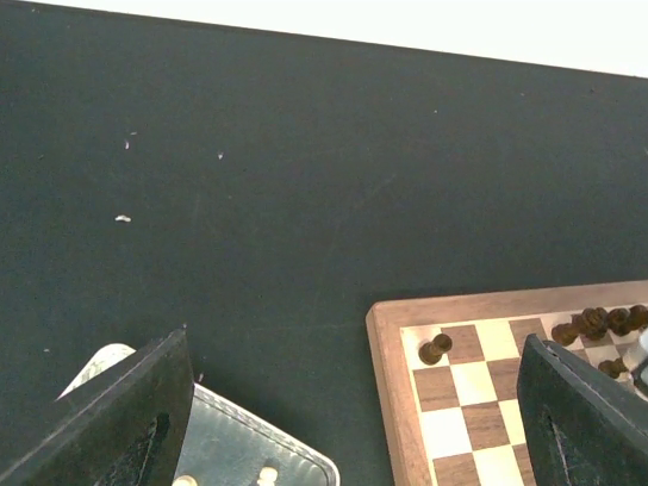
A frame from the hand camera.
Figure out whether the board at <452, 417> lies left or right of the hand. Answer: right
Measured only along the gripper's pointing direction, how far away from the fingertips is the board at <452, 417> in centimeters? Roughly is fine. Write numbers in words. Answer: sixteen centimetres
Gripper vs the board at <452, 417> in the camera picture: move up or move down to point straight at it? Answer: down
